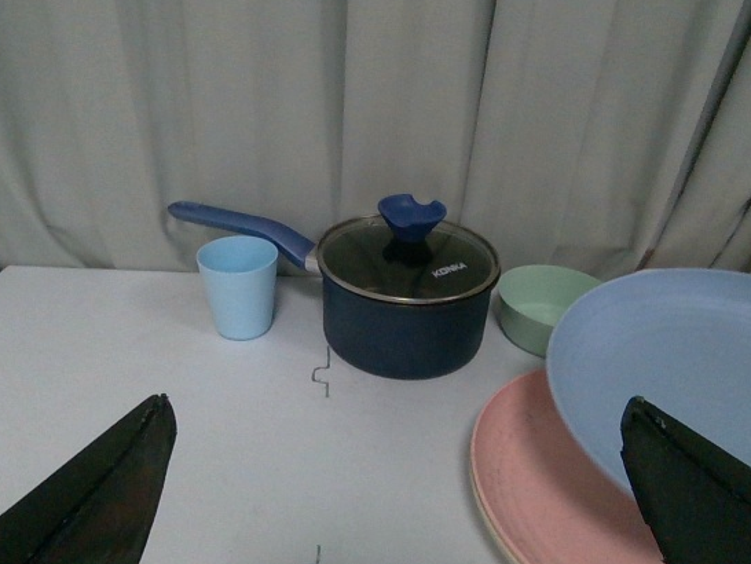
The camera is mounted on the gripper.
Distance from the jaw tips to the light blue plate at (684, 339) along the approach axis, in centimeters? about 27.7 centimeters
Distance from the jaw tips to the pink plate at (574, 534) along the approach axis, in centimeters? about 14.8 centimeters
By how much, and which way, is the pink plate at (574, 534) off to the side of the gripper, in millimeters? 146 millimeters to the right
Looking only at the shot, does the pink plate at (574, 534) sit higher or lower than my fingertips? lower
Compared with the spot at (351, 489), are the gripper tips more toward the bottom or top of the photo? top
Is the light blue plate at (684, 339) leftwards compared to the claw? no
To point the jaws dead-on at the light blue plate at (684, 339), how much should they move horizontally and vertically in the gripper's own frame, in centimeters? 26.9 centimeters to the right / 18.6 centimeters down
